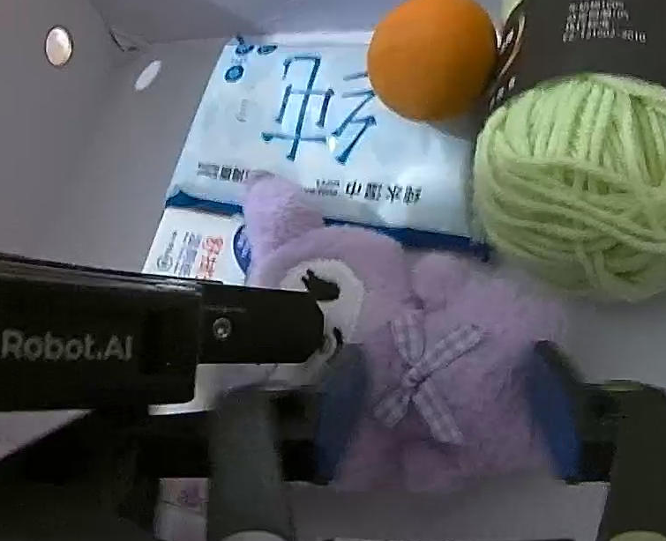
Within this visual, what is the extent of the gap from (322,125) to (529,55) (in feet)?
0.28

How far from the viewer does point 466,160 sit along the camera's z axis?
205 mm

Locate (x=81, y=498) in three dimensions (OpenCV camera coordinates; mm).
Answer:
(-30, 27, 70)

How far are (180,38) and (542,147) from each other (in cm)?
20.7

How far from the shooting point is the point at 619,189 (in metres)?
0.14

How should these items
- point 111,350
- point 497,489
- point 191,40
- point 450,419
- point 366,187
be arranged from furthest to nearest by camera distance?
point 191,40 > point 366,187 > point 497,489 > point 450,419 > point 111,350

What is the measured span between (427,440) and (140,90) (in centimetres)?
21.8

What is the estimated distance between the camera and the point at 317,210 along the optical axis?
0.22 m

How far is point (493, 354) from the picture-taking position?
0.16 m

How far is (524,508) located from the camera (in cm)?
17.6

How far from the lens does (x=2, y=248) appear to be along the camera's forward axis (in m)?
0.26

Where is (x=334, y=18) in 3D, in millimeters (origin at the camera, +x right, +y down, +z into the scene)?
(-1, -104, 259)

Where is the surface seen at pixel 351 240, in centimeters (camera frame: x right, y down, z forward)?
(0.5, -0.9, 18.7)

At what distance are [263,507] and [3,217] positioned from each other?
0.23 m

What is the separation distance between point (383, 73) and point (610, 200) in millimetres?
87

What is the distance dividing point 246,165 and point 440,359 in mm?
105

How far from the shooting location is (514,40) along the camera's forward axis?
17.3cm

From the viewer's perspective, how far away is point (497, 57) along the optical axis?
0.18 m

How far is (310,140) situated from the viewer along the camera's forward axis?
22.6 centimetres

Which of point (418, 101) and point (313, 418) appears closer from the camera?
point (313, 418)

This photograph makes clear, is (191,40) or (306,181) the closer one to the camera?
(306,181)

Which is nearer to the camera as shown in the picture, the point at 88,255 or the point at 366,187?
the point at 366,187

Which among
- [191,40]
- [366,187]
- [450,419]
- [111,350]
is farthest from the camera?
[191,40]
